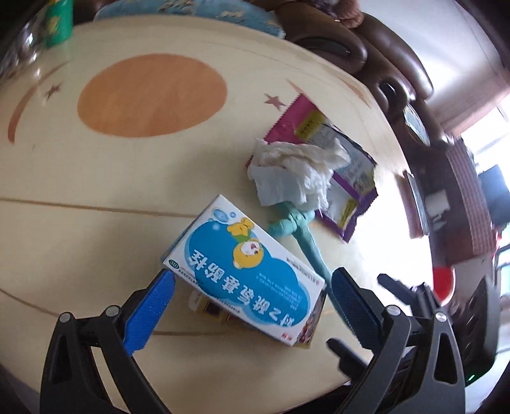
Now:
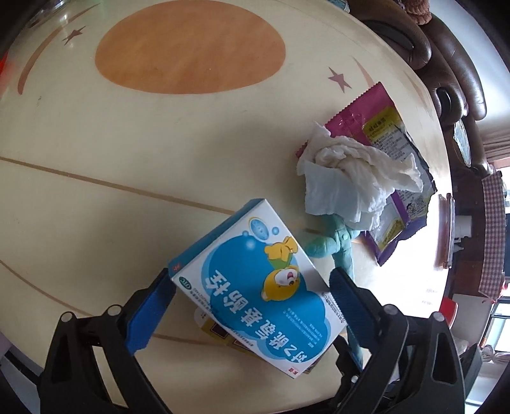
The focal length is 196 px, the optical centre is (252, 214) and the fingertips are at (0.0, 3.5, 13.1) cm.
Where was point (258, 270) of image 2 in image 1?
[226, 245]
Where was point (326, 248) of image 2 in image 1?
[283, 227]
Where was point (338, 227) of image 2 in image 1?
[291, 210]
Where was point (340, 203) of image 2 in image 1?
[287, 191]
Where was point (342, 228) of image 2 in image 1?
[295, 211]
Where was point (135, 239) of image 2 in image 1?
[130, 249]
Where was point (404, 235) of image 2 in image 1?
[361, 211]
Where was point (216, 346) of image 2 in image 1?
[216, 335]
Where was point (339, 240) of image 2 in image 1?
[294, 220]
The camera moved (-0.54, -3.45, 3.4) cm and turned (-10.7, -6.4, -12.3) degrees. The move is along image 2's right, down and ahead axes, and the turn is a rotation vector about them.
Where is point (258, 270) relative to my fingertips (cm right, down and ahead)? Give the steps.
Match in image 1: (226, 245)
Lens distortion: small
Without the rotation = (226, 245) rotated by (10.7, 6.4, 12.3) degrees = (246, 204)
Disparity in y = 204 − 270 = -66 px
Pixels from centre = 204 − 214 = -10 px
Depth = (focal length × move down − pixels from centre × move ahead) ÷ disparity = (196 × (-3.45) − (-10) × 3.4) ÷ (-66) = (-676.2 − (-34)) ÷ (-66) = -642.2 ÷ (-66) = 9.7 cm
Right of the camera = (x − centre x) × depth ÷ focal length = (258 − 252) × 9.7 ÷ 196 = 0.3 cm
Down from the camera = (y − centre y) × depth ÷ focal length = (270 − 214) × 9.7 ÷ 196 = 2.8 cm
Offset = (right, down, depth) − fingertips = (0.3, 2.8, 9.7) − (0.0, 3.5, 13.1) = (0.3, -0.7, -3.4) cm
If I closed now, would that point be between the fingertips? maybe
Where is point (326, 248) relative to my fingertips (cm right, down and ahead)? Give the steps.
Match in image 1: (283, 227)
Lens distortion: small
Without the rotation = (283, 227) rotated by (10.7, 6.4, 12.3) degrees = (306, 199)
Disparity in y = 199 − 248 = -49 px
Pixels from centre = 199 − 214 = -15 px
Depth = (focal length × move down − pixels from centre × move ahead) ÷ disparity = (196 × (-3.45) − (-15) × 3.4) ÷ (-49) = (-676.2 − (-51)) ÷ (-49) = -625.2 ÷ (-49) = 12.8 cm
Right of the camera ≈ 5.2 cm
Down from the camera ≈ 2.3 cm
Offset = (right, down, depth) − fingertips = (5.2, 2.3, 12.8) − (0.0, 3.5, 13.1) = (5.2, -1.2, -0.3) cm
If I closed now, would that point be between the fingertips? no
